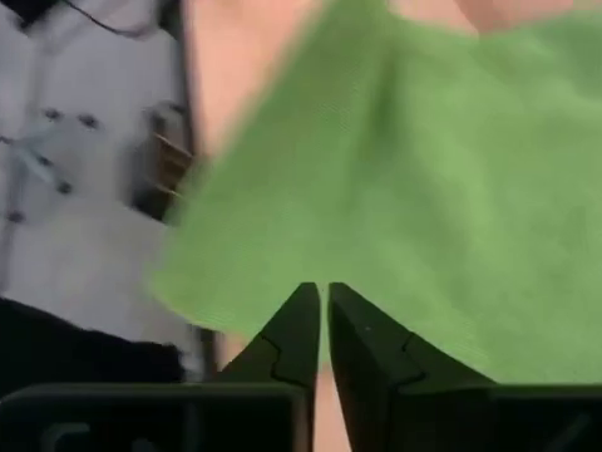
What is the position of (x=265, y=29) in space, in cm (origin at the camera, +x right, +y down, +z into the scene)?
(-3.0, -16.1, 33.4)

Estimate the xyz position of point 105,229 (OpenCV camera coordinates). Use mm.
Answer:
(-805, 13, 1652)

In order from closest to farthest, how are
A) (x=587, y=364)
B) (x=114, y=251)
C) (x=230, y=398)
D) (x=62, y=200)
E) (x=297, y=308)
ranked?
1. (x=230, y=398)
2. (x=297, y=308)
3. (x=587, y=364)
4. (x=114, y=251)
5. (x=62, y=200)

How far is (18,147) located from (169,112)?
2.18 metres

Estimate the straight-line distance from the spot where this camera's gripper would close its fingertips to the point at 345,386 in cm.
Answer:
2.5

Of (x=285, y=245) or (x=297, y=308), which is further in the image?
(x=285, y=245)

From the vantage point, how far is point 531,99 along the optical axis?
211 mm

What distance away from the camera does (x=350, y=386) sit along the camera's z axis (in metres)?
0.09

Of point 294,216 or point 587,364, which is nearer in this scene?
point 587,364

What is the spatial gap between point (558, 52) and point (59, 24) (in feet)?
11.24

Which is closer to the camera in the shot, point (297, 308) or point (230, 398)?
point (230, 398)

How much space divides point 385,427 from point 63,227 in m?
2.04

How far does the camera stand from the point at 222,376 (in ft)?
0.20

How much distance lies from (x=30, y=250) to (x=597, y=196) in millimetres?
2178

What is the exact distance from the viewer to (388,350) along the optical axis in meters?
0.07

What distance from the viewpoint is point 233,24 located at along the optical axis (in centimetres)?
35.7

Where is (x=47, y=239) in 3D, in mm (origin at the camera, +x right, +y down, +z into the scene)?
(-1168, 60, 1824)

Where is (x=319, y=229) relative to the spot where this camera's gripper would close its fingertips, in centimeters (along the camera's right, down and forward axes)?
(0.3, -1.8, 11.9)

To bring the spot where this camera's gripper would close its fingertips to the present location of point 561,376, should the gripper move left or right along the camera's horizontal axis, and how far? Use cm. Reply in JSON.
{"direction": "right", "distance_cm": 9.7}

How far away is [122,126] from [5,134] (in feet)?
2.22

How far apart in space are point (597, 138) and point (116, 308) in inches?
60.03

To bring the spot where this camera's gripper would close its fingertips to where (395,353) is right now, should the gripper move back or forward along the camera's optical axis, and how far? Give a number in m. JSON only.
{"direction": "back", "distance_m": 0.041}

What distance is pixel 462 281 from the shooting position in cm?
19.3

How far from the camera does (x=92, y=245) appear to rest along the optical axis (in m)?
1.65

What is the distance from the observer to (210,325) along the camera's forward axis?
0.21 metres

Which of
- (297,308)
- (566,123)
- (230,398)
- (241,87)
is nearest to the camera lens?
(230,398)

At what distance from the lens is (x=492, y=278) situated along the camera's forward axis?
188 millimetres
